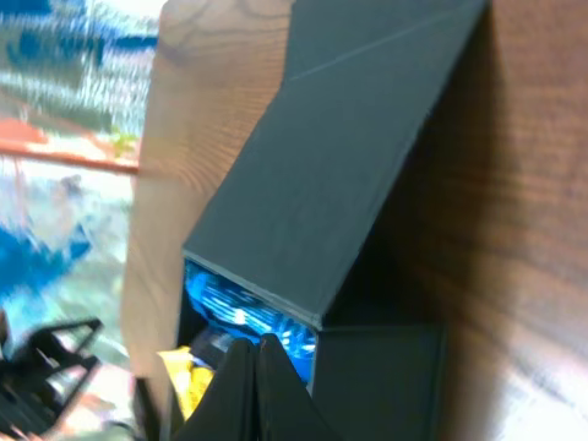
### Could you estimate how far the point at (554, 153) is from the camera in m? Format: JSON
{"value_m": 0.173}

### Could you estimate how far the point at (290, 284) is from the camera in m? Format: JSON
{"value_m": 0.194}

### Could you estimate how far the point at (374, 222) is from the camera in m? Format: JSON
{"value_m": 0.177}

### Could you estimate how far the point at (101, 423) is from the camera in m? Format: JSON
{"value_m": 1.114}

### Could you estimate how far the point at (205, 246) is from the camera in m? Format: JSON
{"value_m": 0.288}

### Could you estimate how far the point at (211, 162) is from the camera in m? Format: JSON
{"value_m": 0.513}

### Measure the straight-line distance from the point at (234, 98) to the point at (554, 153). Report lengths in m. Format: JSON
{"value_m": 0.363}

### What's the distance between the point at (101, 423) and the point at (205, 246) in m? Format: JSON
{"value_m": 1.127}

